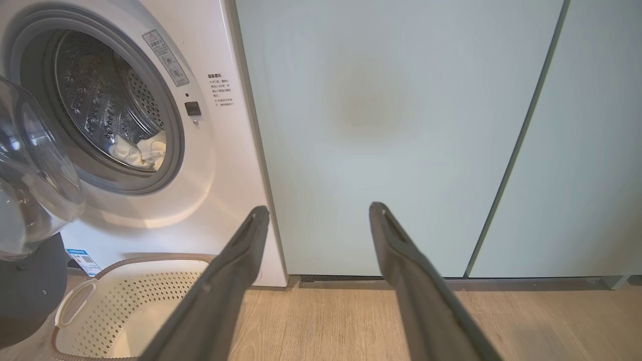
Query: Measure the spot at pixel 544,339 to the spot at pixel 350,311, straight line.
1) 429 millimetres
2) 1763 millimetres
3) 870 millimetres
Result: 1)
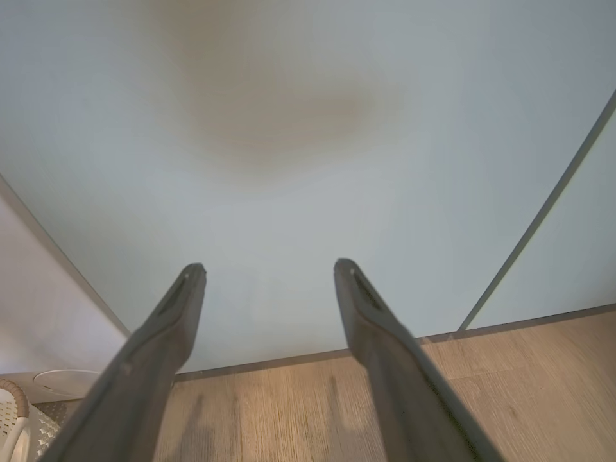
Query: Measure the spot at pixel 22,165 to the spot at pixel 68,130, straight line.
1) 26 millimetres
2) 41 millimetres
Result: 2)
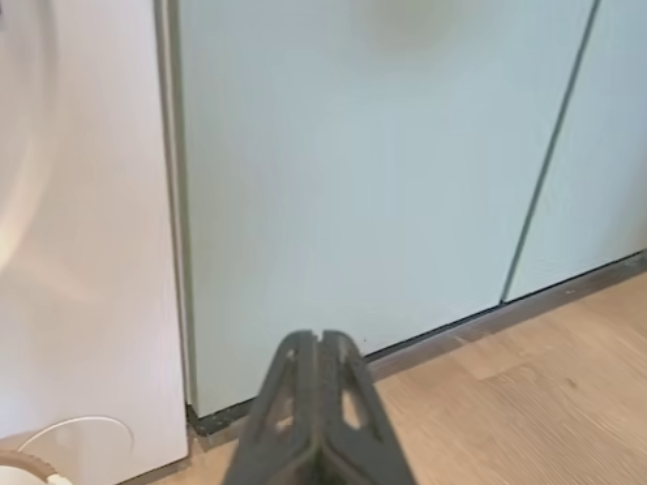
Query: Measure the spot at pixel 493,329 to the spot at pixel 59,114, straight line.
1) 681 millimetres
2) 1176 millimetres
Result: 1)
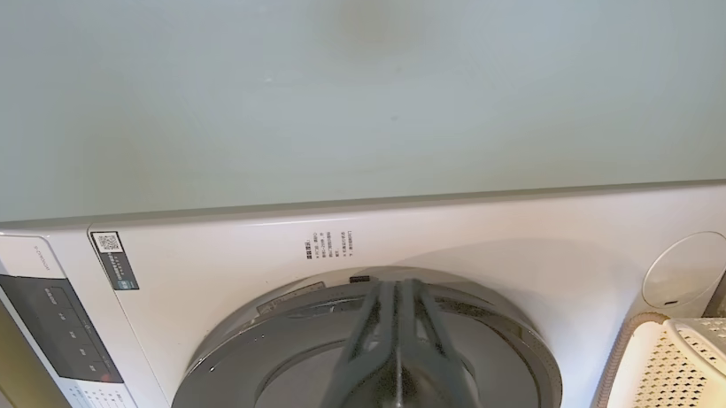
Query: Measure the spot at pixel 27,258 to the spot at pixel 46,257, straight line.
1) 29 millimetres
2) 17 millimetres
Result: 2)
